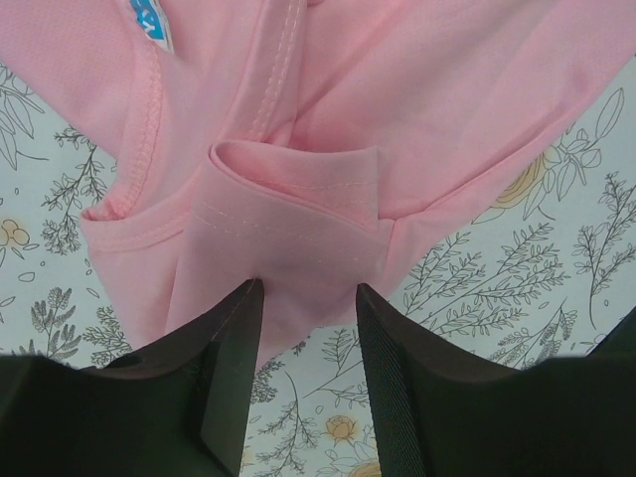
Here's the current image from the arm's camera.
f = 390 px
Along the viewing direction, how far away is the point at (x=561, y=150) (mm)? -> 170
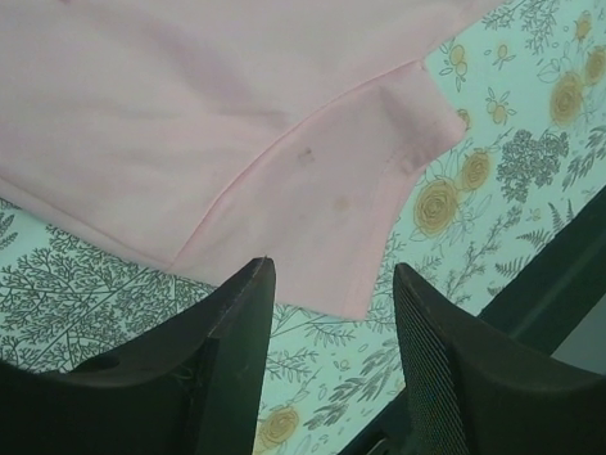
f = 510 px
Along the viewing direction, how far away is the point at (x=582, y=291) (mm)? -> 472
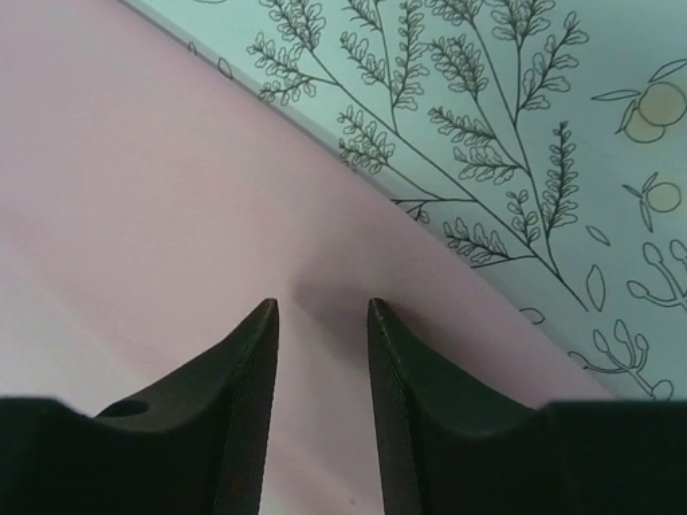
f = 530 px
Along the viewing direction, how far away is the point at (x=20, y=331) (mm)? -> 224
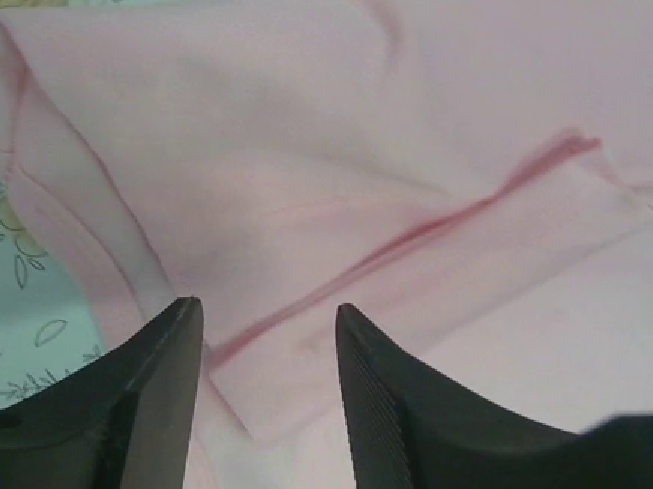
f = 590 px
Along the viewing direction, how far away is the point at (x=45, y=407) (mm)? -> 76
